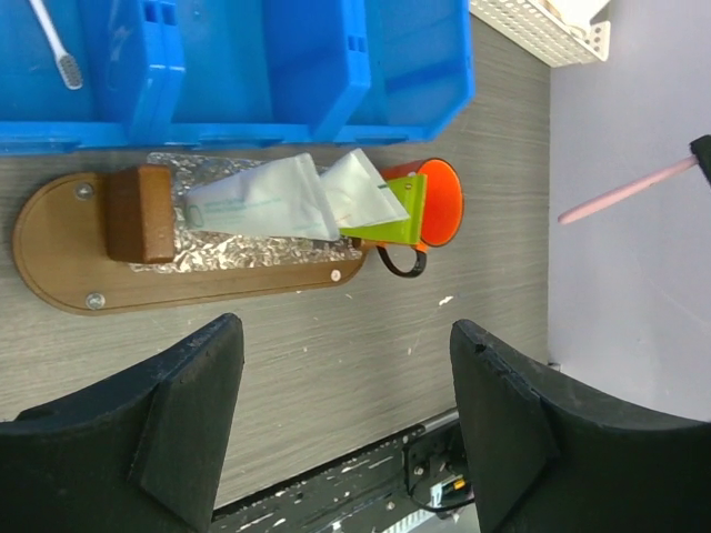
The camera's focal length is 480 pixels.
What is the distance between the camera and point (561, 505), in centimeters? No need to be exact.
7 cm.
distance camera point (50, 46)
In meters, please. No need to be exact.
0.33 m.
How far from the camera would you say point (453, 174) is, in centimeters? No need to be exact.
50 cm.
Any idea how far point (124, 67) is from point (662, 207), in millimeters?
730 mm.
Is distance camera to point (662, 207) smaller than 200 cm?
Yes.
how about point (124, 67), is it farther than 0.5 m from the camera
No.
